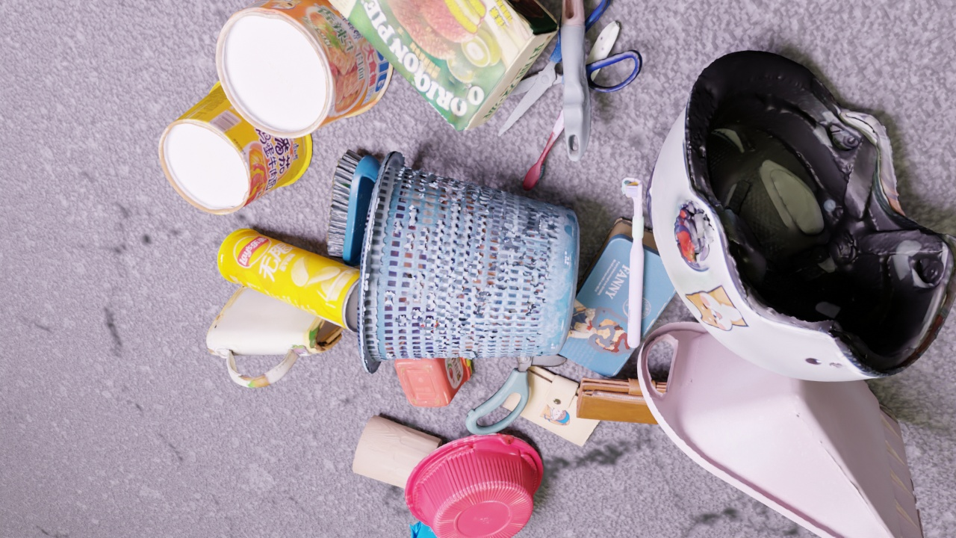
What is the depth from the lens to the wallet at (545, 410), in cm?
86.5
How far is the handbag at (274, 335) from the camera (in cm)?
84.3
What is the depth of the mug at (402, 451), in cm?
98.0
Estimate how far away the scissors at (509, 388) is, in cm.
82.1
